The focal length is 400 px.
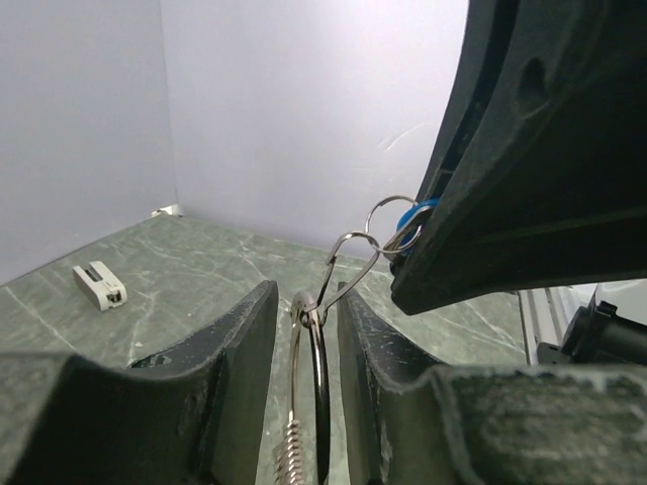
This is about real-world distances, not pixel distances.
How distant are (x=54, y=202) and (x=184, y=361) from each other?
69.2 centimetres

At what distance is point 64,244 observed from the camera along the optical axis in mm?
667

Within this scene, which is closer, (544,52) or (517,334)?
(544,52)

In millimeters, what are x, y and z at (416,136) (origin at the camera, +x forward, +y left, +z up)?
(652, -154, 179)

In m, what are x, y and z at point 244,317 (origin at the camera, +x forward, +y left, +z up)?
(0.110, 0.022, -0.020)

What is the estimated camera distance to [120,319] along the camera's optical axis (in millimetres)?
516

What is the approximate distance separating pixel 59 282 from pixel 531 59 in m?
0.675

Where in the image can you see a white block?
[101,286]

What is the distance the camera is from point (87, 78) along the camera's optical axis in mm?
630

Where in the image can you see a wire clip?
(349,263)

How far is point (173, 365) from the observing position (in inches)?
3.03

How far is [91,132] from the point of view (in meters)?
0.662

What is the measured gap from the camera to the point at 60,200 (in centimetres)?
64.0

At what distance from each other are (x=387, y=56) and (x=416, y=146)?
14.8 cm

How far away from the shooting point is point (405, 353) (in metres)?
0.084

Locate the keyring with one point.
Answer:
(341, 240)

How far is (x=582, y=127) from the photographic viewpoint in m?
0.072

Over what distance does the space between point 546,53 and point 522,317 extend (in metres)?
0.597

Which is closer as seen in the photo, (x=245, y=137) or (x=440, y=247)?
(x=440, y=247)

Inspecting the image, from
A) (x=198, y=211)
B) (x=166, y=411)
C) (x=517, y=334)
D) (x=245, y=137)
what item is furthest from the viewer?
(x=198, y=211)
